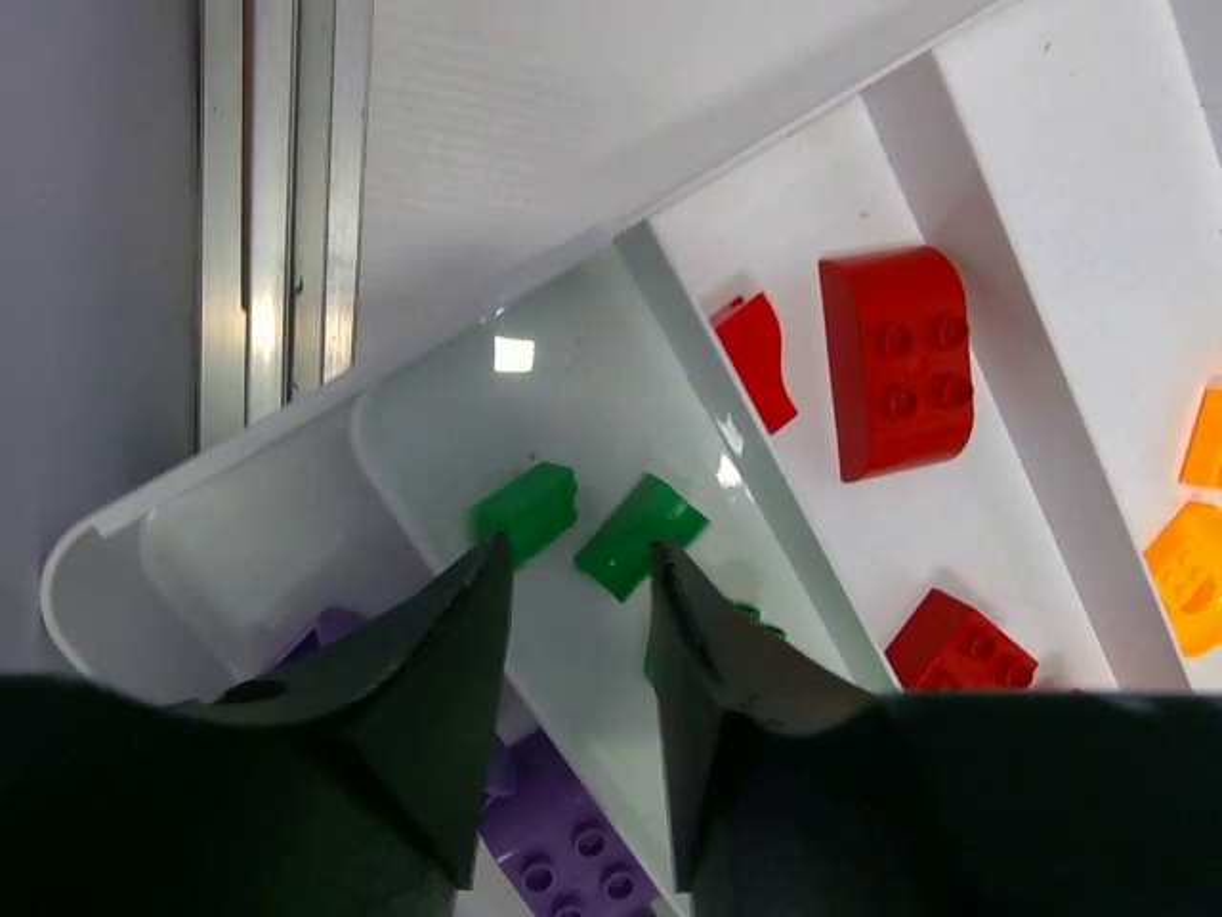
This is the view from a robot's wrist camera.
Depth to the small green lego at column 531, row 507, please.
184 mm.
Depth to the studded red block at column 898, row 304, please.
194 mm.
Depth to the small red plastic brick at column 749, row 329, please.
191 mm.
